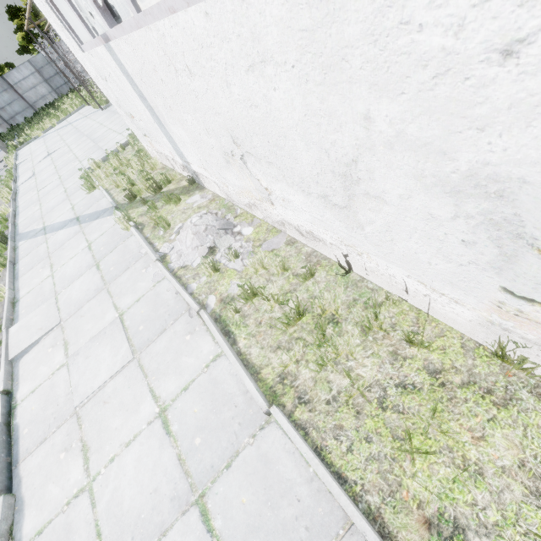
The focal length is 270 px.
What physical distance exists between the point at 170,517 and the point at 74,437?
179cm

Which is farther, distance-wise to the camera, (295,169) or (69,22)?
(69,22)

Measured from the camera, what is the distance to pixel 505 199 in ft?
4.55

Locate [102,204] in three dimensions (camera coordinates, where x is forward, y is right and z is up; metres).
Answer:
(7.63, -4.73, 1.87)

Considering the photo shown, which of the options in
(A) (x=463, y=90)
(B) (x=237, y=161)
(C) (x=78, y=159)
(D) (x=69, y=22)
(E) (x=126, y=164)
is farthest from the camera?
(C) (x=78, y=159)

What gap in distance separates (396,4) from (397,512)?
308 centimetres

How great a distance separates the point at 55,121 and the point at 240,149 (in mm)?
24927

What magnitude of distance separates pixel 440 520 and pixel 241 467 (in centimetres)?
161

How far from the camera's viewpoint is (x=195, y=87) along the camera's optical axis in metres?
3.03

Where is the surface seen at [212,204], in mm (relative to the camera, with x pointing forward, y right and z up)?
(5484, -1174, 1328)

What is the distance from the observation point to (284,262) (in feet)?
11.9

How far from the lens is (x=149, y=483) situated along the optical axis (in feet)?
9.05

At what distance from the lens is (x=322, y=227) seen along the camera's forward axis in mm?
3154

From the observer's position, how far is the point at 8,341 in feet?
16.6

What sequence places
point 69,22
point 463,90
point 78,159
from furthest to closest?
point 78,159 > point 69,22 > point 463,90

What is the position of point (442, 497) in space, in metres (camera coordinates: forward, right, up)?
(1.97, 1.25, -1.65)

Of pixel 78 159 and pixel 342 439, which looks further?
pixel 78 159

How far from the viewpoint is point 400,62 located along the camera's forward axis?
1.30 m

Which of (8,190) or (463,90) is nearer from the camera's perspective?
(463,90)

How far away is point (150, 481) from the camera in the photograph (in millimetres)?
2770

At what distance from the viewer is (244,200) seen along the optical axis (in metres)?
4.61

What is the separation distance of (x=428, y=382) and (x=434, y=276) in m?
0.96

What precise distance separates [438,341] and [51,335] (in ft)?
19.7
